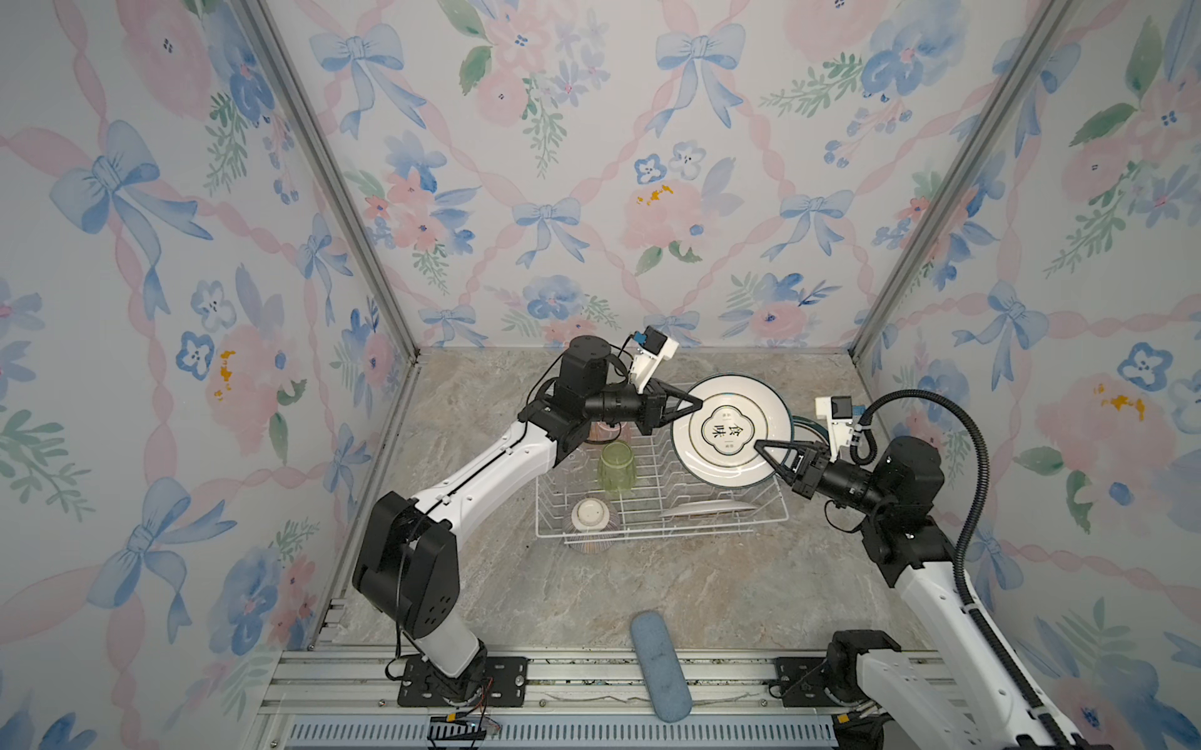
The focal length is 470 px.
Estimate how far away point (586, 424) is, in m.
0.625
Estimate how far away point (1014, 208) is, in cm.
79.0
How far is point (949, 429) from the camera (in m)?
0.937
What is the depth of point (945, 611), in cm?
49.3
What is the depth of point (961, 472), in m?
0.910
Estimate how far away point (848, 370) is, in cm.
119.6
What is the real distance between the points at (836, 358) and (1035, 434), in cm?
49.9
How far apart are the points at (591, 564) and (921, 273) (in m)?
0.942
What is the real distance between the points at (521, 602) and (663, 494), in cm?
33.5
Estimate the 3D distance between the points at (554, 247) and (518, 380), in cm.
33.6
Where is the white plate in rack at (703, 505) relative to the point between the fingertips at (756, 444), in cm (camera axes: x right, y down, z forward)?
-5.5, 12.4, 12.9
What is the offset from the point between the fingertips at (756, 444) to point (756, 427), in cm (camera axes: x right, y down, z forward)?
-0.3, -2.5, -0.9
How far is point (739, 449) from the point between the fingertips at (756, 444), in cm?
2.7
